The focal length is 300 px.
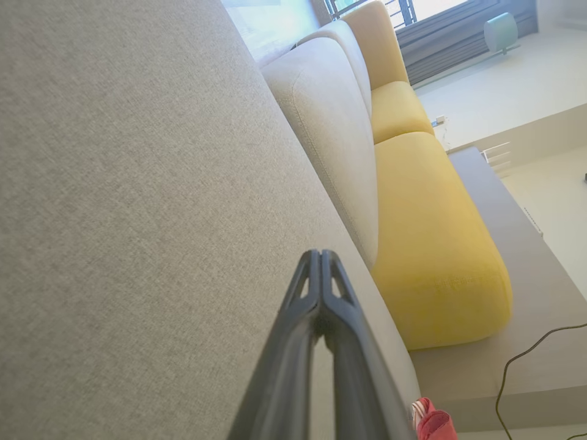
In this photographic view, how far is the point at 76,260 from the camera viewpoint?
5.47 inches

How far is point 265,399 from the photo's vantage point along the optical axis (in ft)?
0.175

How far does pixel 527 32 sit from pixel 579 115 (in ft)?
6.816

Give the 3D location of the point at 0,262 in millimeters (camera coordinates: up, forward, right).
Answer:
(-16, 117, -111)

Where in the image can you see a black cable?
(531, 349)

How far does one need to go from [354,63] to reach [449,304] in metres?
1.523

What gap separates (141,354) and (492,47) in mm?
3801

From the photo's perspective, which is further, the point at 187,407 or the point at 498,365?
the point at 498,365

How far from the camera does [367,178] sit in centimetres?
96.6

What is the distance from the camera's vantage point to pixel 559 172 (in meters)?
1.665

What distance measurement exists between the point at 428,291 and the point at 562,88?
209.9 cm

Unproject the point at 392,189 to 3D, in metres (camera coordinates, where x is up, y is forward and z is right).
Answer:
(0.130, 1.234, 0.416)

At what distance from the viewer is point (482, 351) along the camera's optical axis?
33.03 inches

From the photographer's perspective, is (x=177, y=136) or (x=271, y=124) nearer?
(x=177, y=136)

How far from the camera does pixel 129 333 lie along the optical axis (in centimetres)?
15.0

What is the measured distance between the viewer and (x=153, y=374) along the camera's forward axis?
15.4 cm

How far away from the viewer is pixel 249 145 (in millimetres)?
293

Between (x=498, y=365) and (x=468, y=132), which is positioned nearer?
(x=498, y=365)
